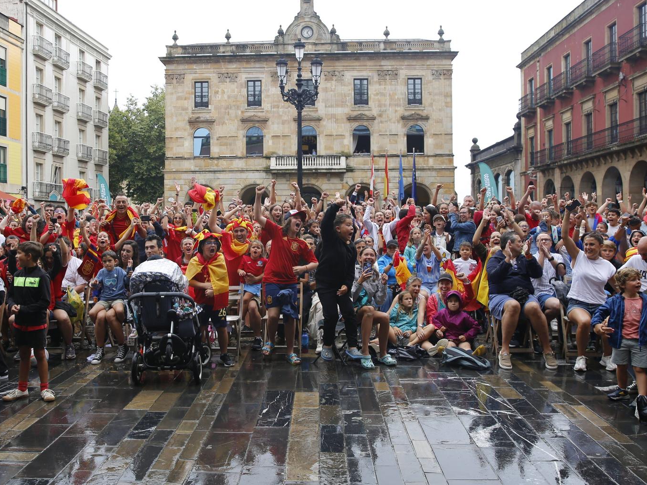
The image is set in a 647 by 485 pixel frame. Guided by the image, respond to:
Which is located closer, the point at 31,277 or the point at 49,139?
the point at 31,277

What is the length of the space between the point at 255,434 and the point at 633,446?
9.46ft

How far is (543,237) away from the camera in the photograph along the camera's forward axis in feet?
27.4

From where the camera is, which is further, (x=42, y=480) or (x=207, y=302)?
(x=207, y=302)

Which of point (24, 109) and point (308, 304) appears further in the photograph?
point (24, 109)

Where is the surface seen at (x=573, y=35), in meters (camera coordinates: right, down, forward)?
(11.99, -9.98, 32.40)

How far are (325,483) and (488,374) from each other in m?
3.70

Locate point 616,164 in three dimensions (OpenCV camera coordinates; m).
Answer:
(12.00, -3.22, 27.84)

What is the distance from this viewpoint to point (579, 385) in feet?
23.1

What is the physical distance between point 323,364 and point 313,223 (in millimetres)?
3588

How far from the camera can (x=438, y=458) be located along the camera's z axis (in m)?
4.84

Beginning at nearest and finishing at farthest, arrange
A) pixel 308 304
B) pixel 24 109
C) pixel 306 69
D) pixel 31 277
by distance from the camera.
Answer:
pixel 31 277
pixel 308 304
pixel 24 109
pixel 306 69

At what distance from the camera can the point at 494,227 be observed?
10216 millimetres

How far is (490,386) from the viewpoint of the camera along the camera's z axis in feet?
22.9

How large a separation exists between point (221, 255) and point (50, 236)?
2279 mm

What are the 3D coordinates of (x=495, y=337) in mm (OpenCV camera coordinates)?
(2098, 1157, 8231)

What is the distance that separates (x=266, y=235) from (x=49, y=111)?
31.8m

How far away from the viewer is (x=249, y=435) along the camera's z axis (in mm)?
5283

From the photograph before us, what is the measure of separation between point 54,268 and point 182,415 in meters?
3.26

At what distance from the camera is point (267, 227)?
7970 mm

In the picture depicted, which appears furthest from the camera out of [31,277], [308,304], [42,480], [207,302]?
[308,304]

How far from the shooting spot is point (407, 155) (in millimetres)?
41751

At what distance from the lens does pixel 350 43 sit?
137ft
